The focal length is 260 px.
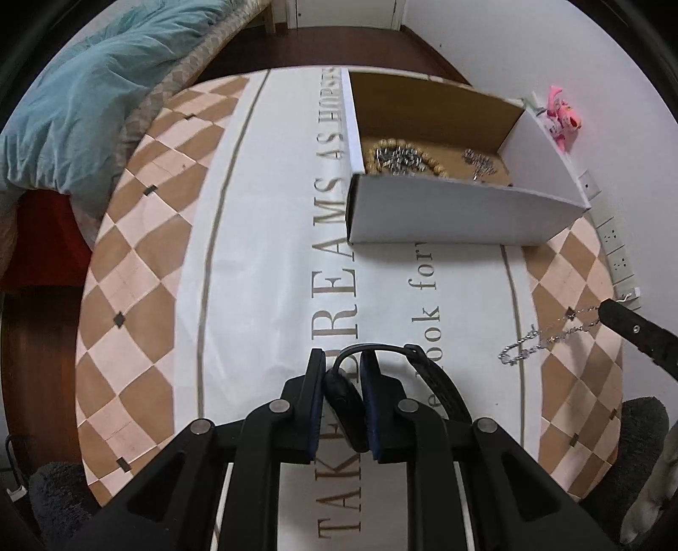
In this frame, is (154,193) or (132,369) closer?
(132,369)

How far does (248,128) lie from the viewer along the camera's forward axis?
0.212 m

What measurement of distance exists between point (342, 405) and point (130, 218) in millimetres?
238

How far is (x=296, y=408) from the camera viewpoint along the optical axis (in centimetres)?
7.9

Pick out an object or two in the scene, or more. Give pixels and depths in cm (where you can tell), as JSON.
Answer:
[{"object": "desk", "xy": [139, 238], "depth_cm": 17.0}, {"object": "jewelry box", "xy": [457, 216], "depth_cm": 14.2}, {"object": "silver chain", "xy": [538, 340]}, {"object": "black cord", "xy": [372, 348]}]

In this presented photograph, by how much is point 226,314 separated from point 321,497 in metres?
0.134

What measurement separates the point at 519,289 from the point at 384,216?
0.419ft

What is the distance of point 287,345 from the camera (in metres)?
0.153

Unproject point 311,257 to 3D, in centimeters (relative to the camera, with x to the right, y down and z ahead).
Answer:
(-2.0, -2.1, 17.2)

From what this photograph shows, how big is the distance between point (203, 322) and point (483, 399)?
19.5 centimetres

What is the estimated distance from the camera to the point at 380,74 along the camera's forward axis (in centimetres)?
14.8

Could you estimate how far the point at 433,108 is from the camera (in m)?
0.177

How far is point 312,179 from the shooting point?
0.630 feet

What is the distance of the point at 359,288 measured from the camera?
166mm

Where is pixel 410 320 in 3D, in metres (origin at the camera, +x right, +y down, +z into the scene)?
(0.044, 0.021, 0.161)

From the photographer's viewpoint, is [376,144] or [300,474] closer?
[300,474]

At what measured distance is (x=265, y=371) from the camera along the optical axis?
0.147 metres
